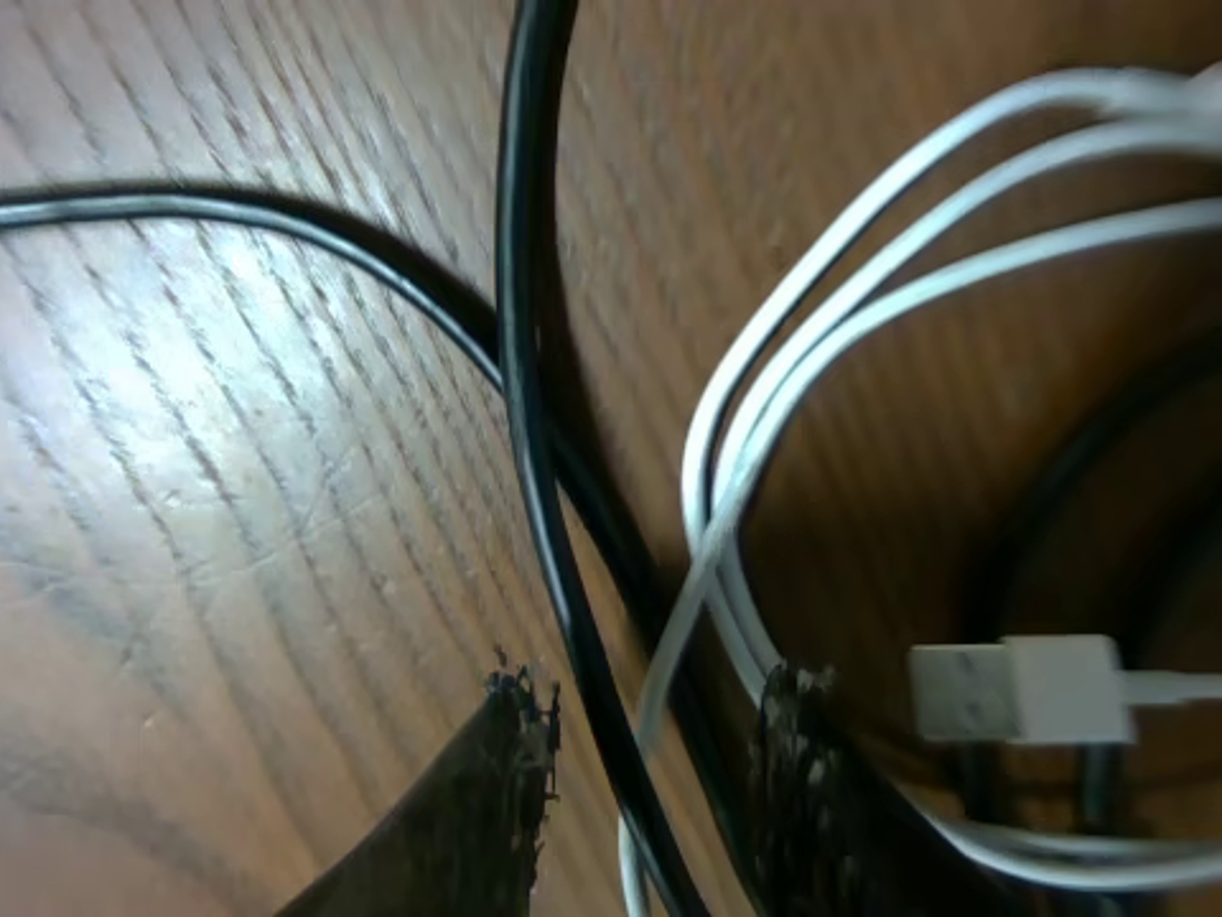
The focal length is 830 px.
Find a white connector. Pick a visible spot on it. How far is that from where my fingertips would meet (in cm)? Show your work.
Where the fingertips would meet: at (629, 759), depth ≈ 9.5 cm
White connector: at (1032, 689), depth ≈ 10.9 cm
Forward = object depth − fingertip depth = 10.9 − 9.5 = 1.4 cm
Right of the fingertips ≈ 5.3 cm
Down from the fingertips ≈ -0.4 cm
Straight-line distance = √(forward² + right² + down²) = √(1.4² + 5.3² + (-0.4)²) = 5.5 cm
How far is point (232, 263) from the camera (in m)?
0.105
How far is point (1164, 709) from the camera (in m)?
0.120
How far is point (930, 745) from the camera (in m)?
0.123
